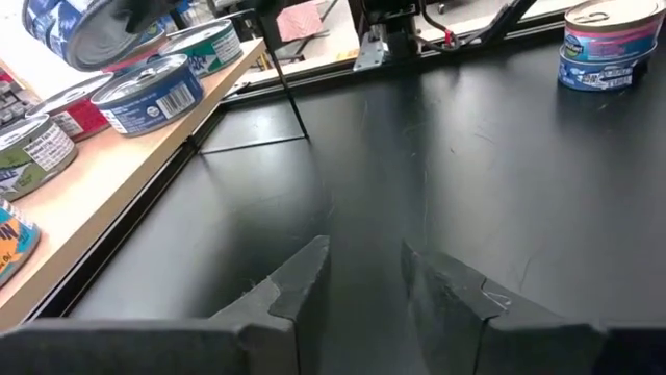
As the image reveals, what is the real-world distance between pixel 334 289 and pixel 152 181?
14.50 inches

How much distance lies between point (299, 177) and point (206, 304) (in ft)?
0.594

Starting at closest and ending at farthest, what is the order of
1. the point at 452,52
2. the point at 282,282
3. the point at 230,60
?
the point at 282,282 → the point at 230,60 → the point at 452,52

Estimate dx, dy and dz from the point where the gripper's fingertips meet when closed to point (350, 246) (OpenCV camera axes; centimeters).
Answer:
(0.3, 3.3, 20.6)

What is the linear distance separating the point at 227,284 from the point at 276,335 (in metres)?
0.306

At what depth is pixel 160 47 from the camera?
36.6cm

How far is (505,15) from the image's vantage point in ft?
1.595

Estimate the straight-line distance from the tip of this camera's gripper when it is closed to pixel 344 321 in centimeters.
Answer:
17.1

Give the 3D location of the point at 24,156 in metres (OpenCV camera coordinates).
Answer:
(-0.228, -0.025, 0.244)

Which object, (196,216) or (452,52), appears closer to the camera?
(196,216)

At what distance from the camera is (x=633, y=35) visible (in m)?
0.330

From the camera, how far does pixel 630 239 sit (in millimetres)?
240

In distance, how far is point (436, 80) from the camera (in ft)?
1.647

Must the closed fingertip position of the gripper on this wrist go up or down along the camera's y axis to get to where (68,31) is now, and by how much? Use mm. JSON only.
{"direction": "up", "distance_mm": 127}

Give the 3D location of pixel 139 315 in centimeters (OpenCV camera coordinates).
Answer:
(-19.5, 12.3, 33.2)

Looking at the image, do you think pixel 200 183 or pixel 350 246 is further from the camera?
pixel 200 183

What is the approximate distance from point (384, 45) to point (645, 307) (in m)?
0.515

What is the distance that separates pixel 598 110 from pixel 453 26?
336 mm

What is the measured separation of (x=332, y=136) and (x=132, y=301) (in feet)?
1.013

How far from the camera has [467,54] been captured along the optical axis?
1.742ft

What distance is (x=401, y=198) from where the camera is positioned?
34.2 centimetres

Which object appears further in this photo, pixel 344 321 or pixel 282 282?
pixel 344 321

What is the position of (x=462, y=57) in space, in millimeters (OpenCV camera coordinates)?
(200, -210, 530)

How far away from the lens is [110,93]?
267 millimetres

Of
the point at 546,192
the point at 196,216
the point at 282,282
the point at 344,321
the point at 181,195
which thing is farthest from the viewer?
the point at 181,195

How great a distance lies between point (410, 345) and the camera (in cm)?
23.2

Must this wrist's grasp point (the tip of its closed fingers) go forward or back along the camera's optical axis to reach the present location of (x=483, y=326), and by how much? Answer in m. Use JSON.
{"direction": "back", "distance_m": 0.051}
